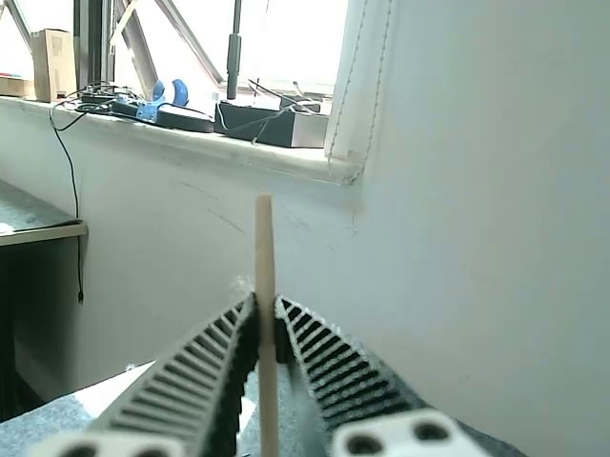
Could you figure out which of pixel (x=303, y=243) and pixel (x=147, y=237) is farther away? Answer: Pixel (x=147, y=237)
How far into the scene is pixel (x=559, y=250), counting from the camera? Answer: 43.7 centimeters
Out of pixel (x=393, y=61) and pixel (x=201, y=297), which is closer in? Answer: Pixel (x=393, y=61)
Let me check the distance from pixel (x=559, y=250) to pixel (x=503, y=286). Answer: 6.7 centimeters
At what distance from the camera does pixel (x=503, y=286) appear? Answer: 47.3 centimeters
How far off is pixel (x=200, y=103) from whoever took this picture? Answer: 98.5 centimeters
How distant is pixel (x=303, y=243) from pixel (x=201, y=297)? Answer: 26.6 centimeters
